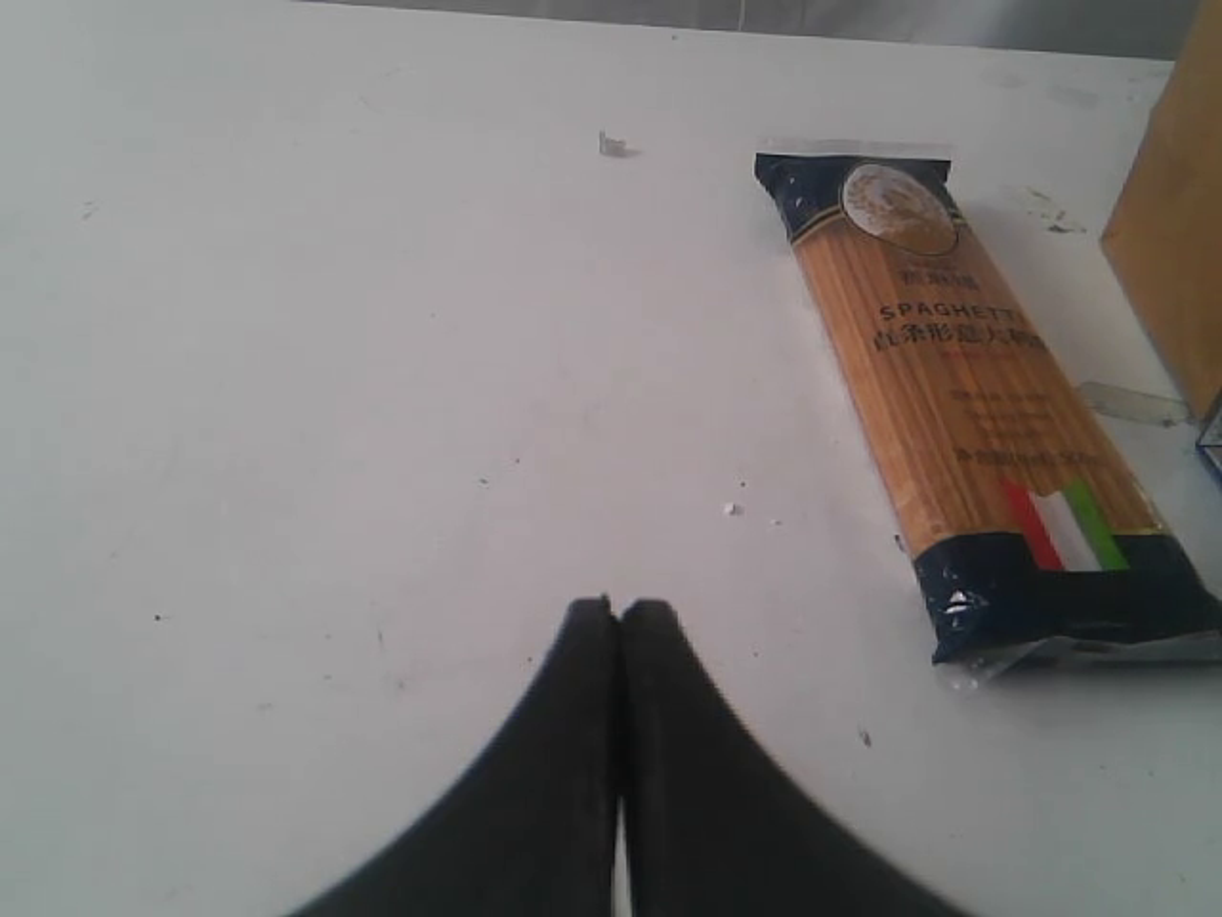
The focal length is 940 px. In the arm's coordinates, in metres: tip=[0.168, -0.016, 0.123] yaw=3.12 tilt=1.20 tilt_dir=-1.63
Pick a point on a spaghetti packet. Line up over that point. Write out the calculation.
Spaghetti packet: pixel (974, 402)
Where the gripper would land: below the image
Offset right in the image: about 0.149 m
Offset up in the image: about 0.203 m
Image right, in the arm's axes = (cos(yaw), sin(yaw)) = (cos(3.12), sin(3.12)) = (-1.000, 0.022)
Image up, in the arm's axes = (-sin(yaw), cos(yaw)) = (-0.022, -1.000)
Move = offset right * image right + offset up * image up = 0.149 * (-1.000, 0.022) + 0.203 * (-0.022, -1.000) = (-0.153, -0.200) m
New position = tip + move = (0.168, -0.016) + (-0.153, -0.200) = (0.015, -0.216) m
Distance to move = sqrt((-0.153)^2 + (-0.200)^2) = 0.252 m
Already lined up (within 0.02 m)? 0.252 >= 0.02, so no
